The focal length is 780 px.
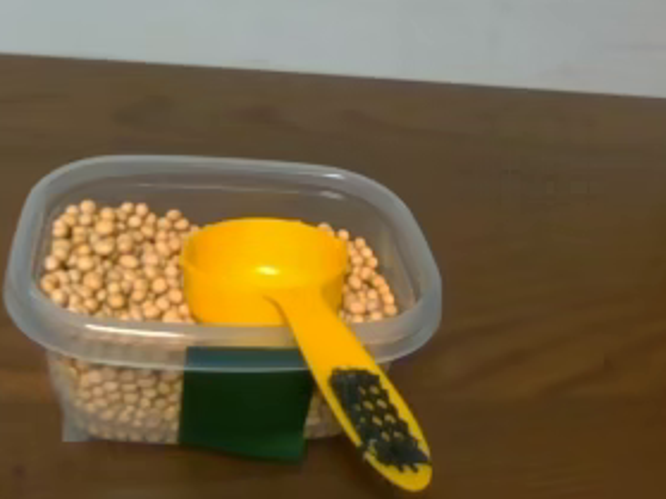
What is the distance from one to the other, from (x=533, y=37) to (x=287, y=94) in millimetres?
219

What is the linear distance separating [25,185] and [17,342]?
13.1cm

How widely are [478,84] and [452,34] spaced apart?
5.4cm

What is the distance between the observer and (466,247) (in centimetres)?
45.7

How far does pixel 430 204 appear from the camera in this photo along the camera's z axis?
0.492m

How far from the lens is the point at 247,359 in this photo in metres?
0.257

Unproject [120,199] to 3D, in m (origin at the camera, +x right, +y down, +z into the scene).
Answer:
(-0.092, -0.022, 0.331)

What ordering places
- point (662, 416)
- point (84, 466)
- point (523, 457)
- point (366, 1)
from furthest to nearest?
point (366, 1), point (662, 416), point (523, 457), point (84, 466)

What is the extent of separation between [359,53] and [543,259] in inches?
9.98

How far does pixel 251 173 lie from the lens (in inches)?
13.62

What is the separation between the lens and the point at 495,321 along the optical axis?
40.5 cm

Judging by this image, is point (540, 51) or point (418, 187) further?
point (540, 51)

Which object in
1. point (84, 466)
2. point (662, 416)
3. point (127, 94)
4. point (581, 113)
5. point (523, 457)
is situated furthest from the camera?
point (581, 113)

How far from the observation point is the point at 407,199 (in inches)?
19.29

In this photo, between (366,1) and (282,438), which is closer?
(282,438)

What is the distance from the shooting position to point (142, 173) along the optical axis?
33.3cm

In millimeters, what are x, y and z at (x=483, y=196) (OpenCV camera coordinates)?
(97, -35, 508)

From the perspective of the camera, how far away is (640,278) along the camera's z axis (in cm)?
46.0

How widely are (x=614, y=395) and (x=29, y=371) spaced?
263 millimetres

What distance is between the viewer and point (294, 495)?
0.300m

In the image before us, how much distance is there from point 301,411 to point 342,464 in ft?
0.131

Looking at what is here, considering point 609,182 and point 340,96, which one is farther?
point 340,96

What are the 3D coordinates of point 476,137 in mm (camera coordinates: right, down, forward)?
(106, -85, 581)
